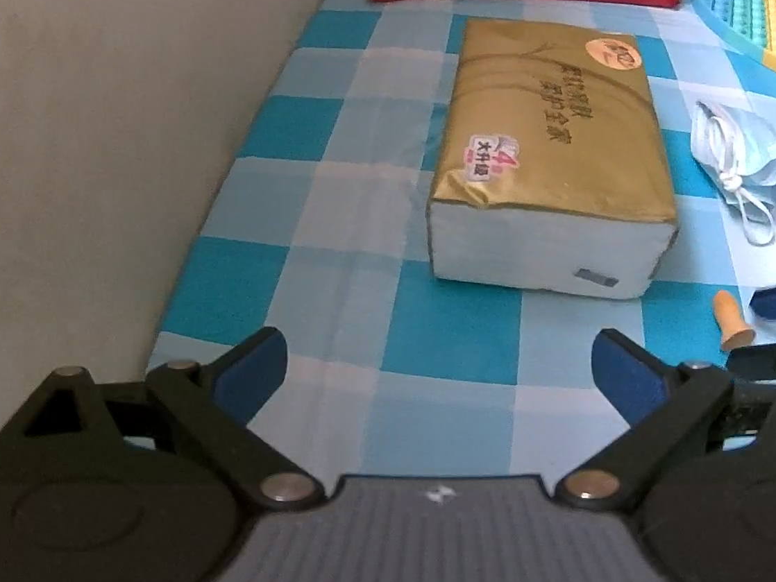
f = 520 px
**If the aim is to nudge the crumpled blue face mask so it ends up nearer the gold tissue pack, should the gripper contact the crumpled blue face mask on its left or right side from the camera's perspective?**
right

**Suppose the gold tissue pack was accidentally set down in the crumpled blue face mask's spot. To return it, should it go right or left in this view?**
left

